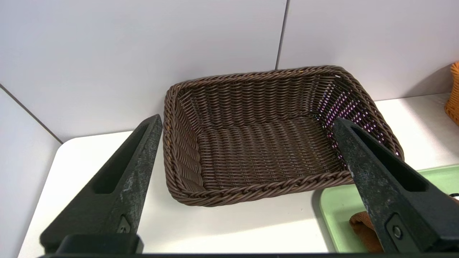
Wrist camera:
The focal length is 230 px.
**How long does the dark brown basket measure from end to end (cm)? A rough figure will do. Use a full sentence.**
The longest measurement of the dark brown basket is around 30 cm.

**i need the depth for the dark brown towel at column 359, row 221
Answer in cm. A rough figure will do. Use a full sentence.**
The estimated depth of the dark brown towel at column 359, row 221 from the camera is 30 cm.

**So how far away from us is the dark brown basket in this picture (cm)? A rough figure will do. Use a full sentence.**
The distance between the lens and the dark brown basket is 39 cm.

